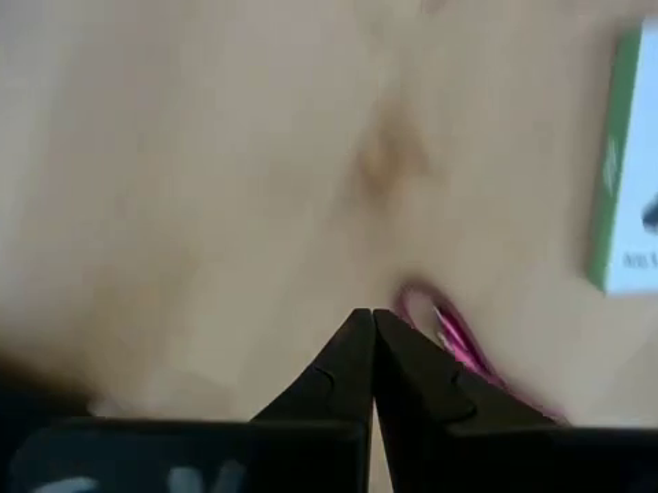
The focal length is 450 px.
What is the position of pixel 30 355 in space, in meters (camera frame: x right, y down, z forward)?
(-0.161, 0.059, 0.232)

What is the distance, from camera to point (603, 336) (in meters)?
0.242

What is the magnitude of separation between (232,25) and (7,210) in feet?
0.461

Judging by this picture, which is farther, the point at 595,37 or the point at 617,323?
the point at 617,323

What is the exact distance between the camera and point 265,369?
0.785 ft

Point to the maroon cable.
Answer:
[458,336]

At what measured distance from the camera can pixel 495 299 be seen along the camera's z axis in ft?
0.768

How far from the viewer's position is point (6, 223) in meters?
0.213

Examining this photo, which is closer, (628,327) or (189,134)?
(189,134)

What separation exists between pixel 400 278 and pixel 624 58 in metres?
0.140

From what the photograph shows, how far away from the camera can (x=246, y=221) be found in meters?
0.217

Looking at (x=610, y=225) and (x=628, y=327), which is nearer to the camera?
(x=610, y=225)

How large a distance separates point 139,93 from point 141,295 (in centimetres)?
9.9

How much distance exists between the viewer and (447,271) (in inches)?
9.00

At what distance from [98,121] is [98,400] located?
5.91 inches

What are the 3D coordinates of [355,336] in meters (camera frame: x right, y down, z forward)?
(0.005, 0.017, 0.086)

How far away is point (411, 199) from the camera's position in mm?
218

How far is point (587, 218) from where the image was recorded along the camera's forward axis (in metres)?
0.224
